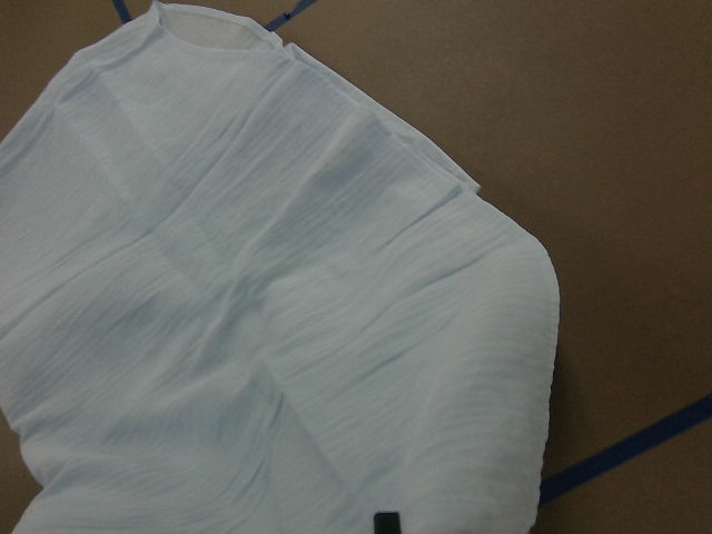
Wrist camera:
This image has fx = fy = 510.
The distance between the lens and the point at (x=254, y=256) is 34.3 cm.
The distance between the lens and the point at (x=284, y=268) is 32.9 cm.
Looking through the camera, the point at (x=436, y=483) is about 19.3 cm away.
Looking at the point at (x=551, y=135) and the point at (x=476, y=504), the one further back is the point at (x=551, y=135).
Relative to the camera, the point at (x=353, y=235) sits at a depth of 33.3 cm.
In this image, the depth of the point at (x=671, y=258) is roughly 28.1 cm.
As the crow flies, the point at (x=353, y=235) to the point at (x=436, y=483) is 17.6 cm.
